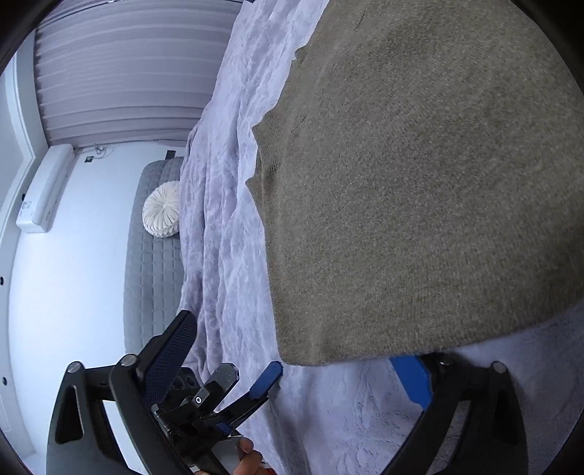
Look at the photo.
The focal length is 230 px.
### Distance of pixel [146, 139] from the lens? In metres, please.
about 1.73 m

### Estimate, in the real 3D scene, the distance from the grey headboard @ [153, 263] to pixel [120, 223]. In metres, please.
about 0.62 m

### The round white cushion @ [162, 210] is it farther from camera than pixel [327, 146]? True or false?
true

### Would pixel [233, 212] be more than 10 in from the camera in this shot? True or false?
true

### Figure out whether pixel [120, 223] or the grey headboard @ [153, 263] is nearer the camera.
the grey headboard @ [153, 263]

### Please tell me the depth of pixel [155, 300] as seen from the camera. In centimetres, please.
about 104 cm

